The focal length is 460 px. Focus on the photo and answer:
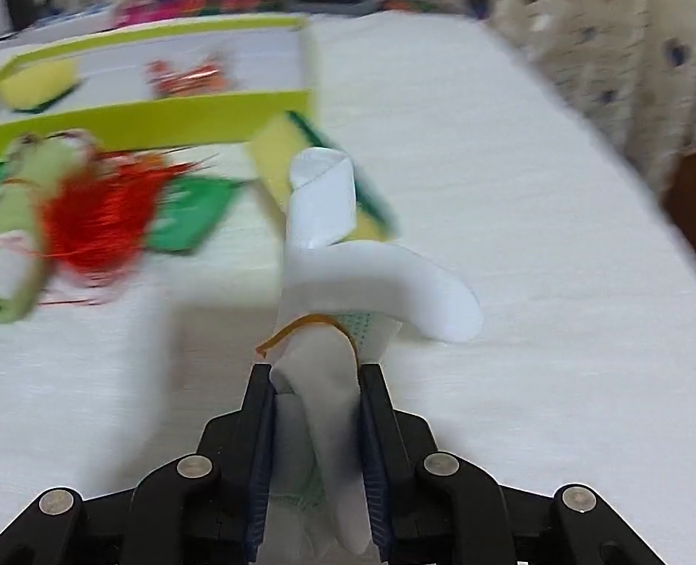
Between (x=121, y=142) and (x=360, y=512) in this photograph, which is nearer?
(x=360, y=512)

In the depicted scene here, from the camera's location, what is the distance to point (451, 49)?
39.2 centimetres

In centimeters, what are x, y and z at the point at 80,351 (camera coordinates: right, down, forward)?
(-10.8, 2.9, 16.1)

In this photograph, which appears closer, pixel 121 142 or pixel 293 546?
pixel 293 546

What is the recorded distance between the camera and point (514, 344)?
0.582 ft

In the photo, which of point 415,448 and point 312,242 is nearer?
point 415,448

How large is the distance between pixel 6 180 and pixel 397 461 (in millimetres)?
213

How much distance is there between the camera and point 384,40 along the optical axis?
1.286 ft

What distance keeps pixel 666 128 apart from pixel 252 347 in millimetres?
884

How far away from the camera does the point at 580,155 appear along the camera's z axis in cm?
28.3

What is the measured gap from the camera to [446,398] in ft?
0.53

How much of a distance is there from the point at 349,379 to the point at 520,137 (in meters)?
0.25

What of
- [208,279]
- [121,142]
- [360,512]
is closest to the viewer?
[360,512]

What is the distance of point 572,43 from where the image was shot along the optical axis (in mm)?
640

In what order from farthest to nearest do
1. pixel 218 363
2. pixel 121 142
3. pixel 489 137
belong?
pixel 489 137
pixel 121 142
pixel 218 363

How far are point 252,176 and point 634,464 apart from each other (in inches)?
9.07

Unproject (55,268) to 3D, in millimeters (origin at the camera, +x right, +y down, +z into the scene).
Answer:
(-140, -5, 186)

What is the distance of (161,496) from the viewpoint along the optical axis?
2.59 inches

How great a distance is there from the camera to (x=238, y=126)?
0.818 ft

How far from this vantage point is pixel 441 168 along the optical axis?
25.6 cm

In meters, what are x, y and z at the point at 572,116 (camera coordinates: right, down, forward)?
(0.188, -0.134, 0.326)

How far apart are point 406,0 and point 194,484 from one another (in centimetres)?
67.0

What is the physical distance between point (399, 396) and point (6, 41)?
26.12 inches
